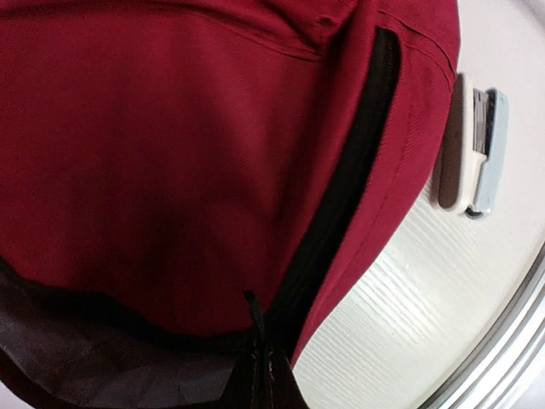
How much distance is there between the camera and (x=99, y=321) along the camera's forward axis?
0.17m

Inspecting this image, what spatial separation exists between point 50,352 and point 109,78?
19.8cm

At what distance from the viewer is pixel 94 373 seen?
0.506 ft

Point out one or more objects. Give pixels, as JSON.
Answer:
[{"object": "black zipper", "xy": [349, 187]}]

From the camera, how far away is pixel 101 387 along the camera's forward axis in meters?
0.15

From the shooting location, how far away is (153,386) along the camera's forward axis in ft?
0.51

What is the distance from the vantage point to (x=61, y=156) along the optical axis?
0.17 meters

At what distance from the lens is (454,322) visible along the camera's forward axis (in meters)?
0.18

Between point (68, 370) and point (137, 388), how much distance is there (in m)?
0.06

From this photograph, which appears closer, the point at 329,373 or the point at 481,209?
the point at 481,209

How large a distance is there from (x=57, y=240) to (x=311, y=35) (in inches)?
8.56

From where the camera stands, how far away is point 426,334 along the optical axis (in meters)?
0.18

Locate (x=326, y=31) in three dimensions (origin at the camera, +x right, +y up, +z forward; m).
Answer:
(0.035, 0.097, 0.146)

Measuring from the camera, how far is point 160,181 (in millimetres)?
169

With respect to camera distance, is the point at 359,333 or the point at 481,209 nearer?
the point at 481,209

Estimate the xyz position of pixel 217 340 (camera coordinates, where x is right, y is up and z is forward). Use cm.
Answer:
(-2.9, -8.6, 16.1)

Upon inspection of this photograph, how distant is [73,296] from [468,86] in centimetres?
32.0
